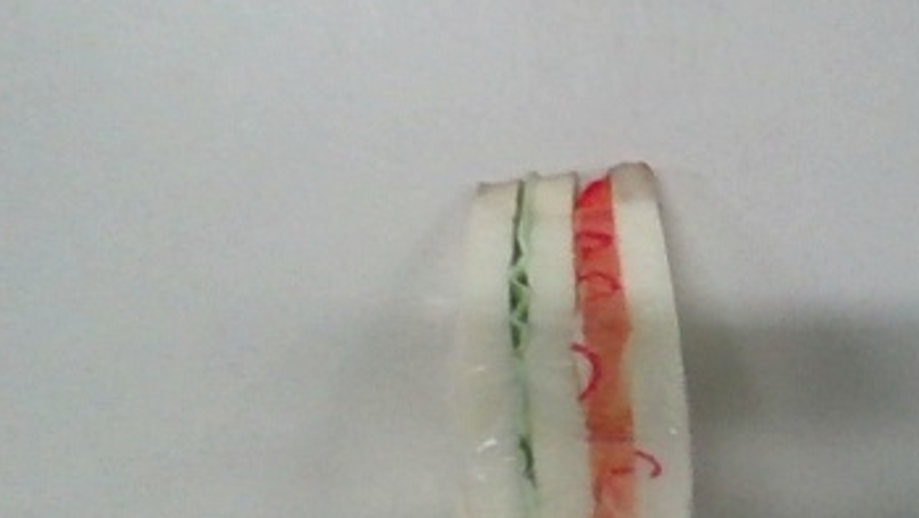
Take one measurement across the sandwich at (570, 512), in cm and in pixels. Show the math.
Real size ≈ 4.8 cm
Edges: (454, 513), (690, 511)
Apparent size = √((690 − 454)² + (513 − 511)²) = 236 px
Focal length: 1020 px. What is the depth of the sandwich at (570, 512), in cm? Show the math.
Depth = focal length × real size ÷ apparent size = 1020 × 4.8 ÷ 236 = 20.7 cm
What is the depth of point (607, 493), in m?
0.20
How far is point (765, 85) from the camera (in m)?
0.26
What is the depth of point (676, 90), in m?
0.26
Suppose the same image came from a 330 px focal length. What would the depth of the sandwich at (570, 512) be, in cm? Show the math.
Depth = focal length × real size ÷ apparent size = 330 × 4.8 ÷ 236 = 6.7 cm
